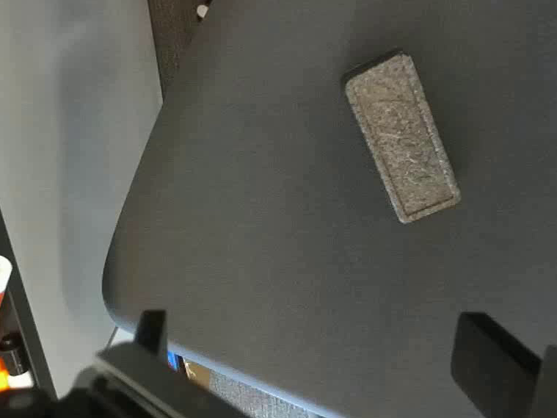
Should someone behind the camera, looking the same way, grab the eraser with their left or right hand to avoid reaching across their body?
Right.
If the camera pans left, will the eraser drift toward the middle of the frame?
No.
